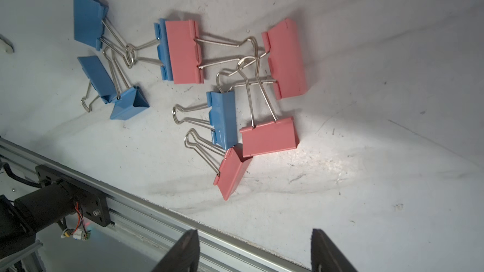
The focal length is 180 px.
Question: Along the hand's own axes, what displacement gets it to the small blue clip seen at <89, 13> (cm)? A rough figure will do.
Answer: 17 to the left, 11 up, 16 forward

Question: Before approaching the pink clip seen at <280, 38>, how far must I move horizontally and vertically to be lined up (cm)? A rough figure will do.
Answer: 2 to the right, 9 up

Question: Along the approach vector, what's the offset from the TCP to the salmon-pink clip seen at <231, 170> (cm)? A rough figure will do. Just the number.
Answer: 9

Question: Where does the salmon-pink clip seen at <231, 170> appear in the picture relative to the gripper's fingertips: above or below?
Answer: above

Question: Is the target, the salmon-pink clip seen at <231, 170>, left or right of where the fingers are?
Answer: left

